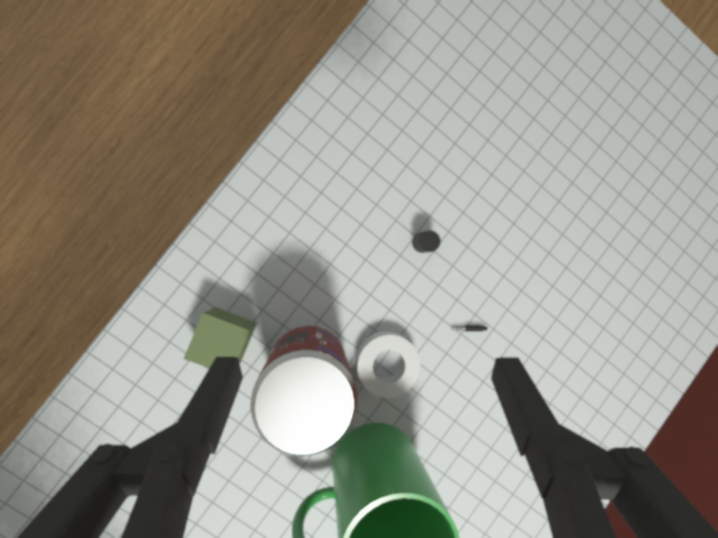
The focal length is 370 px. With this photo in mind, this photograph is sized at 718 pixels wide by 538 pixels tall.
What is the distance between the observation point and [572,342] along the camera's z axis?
0.392 metres

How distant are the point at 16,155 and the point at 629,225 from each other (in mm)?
1559

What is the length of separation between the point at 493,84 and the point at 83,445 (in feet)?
1.729

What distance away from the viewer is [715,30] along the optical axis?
1.398 m

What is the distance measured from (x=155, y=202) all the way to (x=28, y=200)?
0.370m

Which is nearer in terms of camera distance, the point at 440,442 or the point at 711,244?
the point at 440,442

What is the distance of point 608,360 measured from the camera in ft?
1.304

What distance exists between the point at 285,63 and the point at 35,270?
3.365 ft

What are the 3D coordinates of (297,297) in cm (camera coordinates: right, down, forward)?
(-6.0, 2.8, 35.9)

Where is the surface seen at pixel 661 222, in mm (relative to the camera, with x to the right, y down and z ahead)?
(330, -51, 402)

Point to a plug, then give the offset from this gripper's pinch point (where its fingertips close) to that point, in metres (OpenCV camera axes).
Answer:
(471, 328), offset (0.112, 0.029, 0.254)

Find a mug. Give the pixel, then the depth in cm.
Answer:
(376, 479), 27.6 cm

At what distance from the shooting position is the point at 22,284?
1137mm

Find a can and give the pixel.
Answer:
[304,393]

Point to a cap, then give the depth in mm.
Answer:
(426, 241), 345 mm

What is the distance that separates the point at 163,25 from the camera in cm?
117.2

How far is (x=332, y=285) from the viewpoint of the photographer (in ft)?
1.189

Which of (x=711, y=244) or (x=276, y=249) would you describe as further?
(x=711, y=244)

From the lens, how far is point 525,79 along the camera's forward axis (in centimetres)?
38.2

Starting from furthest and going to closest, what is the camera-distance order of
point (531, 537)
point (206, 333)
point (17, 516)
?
1. point (531, 537)
2. point (17, 516)
3. point (206, 333)

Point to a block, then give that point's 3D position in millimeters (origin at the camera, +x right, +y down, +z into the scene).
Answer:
[219, 336], at (-118, 57, 310)

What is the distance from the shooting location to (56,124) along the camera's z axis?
3.744 feet
